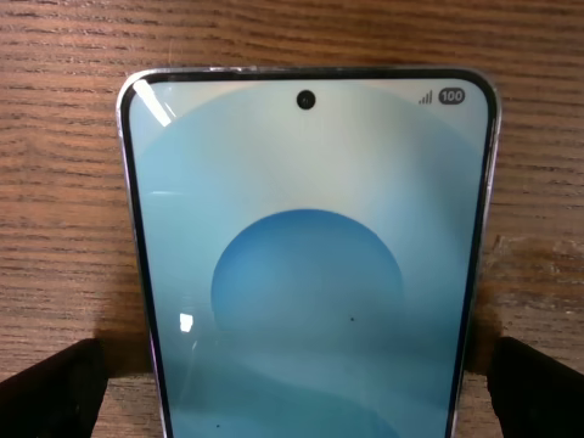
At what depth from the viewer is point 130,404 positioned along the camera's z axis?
103 mm

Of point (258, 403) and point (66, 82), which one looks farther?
point (258, 403)

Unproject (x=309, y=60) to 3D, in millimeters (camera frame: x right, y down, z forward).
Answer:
(3, -31, 77)

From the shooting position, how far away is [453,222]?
85 millimetres

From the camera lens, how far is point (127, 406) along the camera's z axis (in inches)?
4.04

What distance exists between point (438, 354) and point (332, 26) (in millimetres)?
78

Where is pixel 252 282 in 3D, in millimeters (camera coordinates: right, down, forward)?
(-9, 15, 90)

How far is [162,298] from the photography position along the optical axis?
92 millimetres

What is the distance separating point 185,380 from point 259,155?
5.9 cm

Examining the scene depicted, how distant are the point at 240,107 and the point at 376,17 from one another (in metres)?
0.031

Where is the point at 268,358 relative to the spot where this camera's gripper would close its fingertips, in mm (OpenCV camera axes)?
(-7, 0, 1)

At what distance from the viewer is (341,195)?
0.084 meters

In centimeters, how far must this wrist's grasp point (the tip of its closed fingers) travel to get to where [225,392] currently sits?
2.1

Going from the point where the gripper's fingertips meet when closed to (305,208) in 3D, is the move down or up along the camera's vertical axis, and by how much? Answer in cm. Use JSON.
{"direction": "up", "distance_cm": 3.6}

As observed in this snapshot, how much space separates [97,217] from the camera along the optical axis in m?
0.087

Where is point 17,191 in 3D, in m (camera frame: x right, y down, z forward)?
(-0.060, -0.006, 0.086)

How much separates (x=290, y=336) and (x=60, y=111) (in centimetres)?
7.0

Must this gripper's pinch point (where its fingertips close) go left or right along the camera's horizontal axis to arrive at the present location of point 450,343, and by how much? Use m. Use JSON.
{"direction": "right", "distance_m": 0.037}

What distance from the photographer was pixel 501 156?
0.082 m

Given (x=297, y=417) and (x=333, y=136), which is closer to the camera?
(x=333, y=136)

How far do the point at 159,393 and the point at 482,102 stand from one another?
0.332 ft

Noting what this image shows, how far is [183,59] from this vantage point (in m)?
0.077

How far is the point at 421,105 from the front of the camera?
79mm

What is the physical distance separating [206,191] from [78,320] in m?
0.046
